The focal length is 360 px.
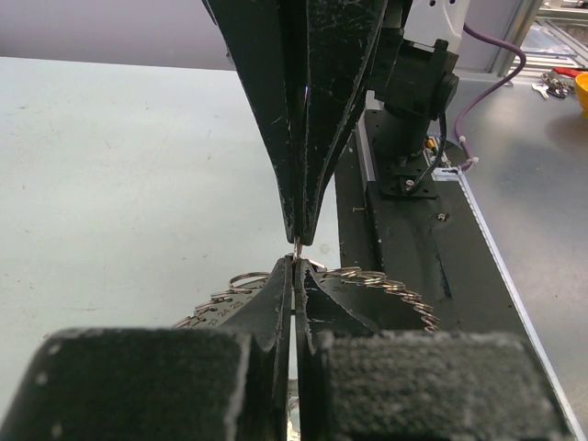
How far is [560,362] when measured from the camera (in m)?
0.300

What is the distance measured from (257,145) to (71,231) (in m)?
0.249

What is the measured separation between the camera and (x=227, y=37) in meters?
0.109

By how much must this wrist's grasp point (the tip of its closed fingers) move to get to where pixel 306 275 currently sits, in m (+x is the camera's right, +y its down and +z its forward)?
(0.005, 0.000, -0.028)

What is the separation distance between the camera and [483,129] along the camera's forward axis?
561 mm

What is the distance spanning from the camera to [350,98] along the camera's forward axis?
0.119 metres

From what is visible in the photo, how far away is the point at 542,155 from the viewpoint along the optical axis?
517 mm

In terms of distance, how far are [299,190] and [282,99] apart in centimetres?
3.8

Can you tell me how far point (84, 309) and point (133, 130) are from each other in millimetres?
289

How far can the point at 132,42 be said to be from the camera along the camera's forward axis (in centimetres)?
68.8

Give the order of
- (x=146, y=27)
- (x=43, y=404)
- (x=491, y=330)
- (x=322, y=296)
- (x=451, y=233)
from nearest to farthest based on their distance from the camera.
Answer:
1. (x=43, y=404)
2. (x=322, y=296)
3. (x=491, y=330)
4. (x=451, y=233)
5. (x=146, y=27)

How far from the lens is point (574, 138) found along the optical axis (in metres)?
0.556

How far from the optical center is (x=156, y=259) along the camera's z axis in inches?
13.92

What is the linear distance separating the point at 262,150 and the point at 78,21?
0.490 meters

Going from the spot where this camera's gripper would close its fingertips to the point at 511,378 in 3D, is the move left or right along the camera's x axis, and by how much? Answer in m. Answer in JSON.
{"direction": "right", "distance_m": 0.021}

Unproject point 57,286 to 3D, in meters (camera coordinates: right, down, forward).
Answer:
(-0.221, 0.058, 0.327)

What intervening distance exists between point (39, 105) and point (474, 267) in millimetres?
639

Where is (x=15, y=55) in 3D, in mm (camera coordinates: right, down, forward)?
(-569, -338, 719)

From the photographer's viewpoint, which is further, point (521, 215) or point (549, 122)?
point (549, 122)

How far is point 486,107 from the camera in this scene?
0.609 meters

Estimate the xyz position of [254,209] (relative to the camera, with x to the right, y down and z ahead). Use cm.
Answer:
(-4.8, -1.6, 41.2)

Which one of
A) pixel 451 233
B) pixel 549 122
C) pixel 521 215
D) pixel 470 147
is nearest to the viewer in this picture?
pixel 451 233

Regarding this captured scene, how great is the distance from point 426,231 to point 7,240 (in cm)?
43.8

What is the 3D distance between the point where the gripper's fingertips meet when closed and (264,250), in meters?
0.224

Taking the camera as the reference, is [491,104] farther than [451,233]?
Yes

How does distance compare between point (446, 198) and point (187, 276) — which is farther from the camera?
point (446, 198)

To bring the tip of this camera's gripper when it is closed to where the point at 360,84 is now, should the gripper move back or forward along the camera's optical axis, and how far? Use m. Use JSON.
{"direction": "back", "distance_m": 0.033}
